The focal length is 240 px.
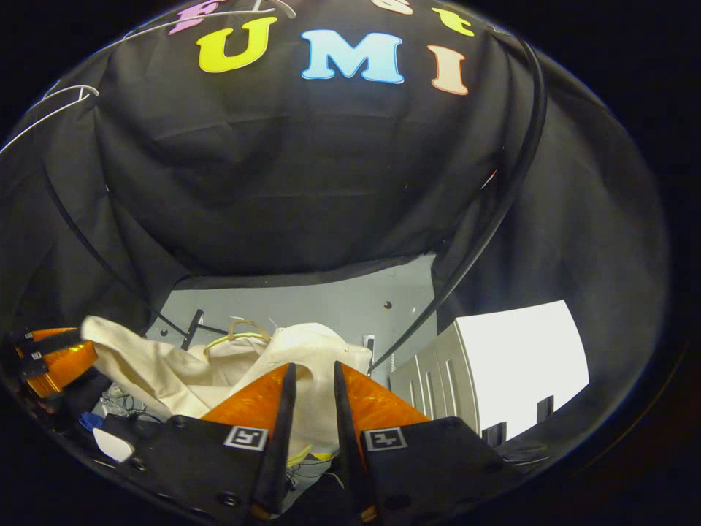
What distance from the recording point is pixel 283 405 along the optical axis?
0.086 meters

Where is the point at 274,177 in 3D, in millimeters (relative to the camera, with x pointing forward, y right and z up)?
(773, -269, 360)

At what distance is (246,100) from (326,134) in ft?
1.022

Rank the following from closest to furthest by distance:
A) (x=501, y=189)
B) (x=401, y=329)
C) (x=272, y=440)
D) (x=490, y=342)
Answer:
(x=272, y=440), (x=490, y=342), (x=501, y=189), (x=401, y=329)

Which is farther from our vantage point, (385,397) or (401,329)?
(401,329)

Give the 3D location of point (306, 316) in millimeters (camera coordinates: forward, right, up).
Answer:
(1063, -204, -288)

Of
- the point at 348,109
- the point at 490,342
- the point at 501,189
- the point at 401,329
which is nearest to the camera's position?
the point at 490,342

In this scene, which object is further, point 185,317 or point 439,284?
point 439,284

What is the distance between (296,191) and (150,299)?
1003 millimetres

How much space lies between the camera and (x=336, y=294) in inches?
46.65

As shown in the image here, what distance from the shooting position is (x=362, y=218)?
1.015 m

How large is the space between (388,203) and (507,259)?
595 mm

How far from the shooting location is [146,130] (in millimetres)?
463

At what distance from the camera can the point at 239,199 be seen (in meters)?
0.806

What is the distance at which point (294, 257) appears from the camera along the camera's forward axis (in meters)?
1.114

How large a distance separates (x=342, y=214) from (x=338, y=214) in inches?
0.62

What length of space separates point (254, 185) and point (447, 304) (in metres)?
1.129

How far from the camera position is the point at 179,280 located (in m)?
1.000

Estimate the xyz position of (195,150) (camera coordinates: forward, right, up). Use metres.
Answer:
(0.605, -0.529, 0.463)

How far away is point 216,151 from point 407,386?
43.38 inches

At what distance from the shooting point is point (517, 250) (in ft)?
2.597

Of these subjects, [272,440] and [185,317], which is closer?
[272,440]

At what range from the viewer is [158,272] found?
0.892m
